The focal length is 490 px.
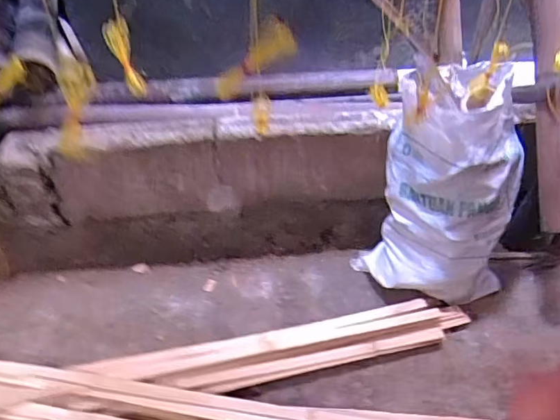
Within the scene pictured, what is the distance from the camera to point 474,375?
0.938 meters

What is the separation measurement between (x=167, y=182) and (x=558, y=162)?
0.777 m

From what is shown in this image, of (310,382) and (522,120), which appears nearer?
(310,382)

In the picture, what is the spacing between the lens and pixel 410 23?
4.689ft

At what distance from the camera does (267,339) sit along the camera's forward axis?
0.948 meters

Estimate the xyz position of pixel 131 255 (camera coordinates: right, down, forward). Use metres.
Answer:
(-0.346, 0.105, 1.141)

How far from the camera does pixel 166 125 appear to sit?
101.2 cm

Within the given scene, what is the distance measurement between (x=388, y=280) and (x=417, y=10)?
813 millimetres

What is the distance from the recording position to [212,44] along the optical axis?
1.381 m

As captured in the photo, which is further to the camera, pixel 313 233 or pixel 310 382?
pixel 313 233

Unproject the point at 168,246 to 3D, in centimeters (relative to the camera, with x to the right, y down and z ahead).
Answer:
(-25.8, 8.4, 113.3)

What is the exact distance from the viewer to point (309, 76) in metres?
1.215

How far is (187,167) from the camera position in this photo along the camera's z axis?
1.021 m

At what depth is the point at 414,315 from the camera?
997 mm

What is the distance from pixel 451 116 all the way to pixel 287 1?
26.80 inches

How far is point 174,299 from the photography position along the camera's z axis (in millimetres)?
1091

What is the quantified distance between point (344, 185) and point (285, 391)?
0.467 meters

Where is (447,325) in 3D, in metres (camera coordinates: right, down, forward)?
(0.348, 0.240, 1.003)

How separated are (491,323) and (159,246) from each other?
75.1cm

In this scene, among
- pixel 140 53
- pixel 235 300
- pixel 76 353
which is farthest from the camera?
pixel 140 53

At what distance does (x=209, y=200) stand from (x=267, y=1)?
1.931 ft

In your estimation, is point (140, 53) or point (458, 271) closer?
point (458, 271)

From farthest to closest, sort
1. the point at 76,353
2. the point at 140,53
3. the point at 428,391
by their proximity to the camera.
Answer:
the point at 140,53 > the point at 76,353 > the point at 428,391
